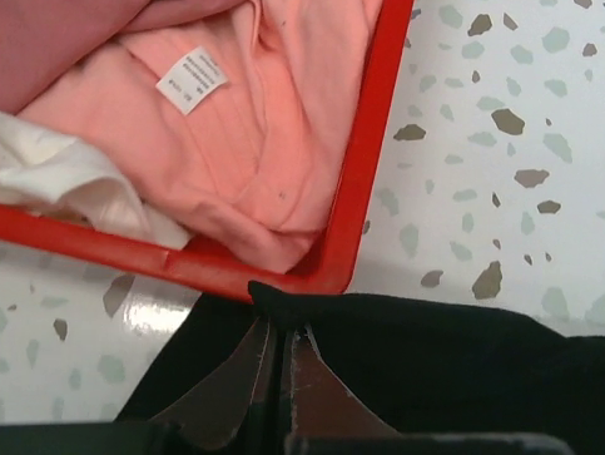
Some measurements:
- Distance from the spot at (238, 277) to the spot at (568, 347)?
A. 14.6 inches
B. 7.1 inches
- B
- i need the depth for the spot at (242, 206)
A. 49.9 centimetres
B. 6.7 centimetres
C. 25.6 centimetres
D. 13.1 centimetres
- C
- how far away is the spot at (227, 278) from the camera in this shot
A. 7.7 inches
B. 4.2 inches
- A
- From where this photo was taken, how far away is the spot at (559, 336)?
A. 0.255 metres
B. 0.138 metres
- A
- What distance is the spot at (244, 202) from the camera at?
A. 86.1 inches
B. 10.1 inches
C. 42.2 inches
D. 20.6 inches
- B
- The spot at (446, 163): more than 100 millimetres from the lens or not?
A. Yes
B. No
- A
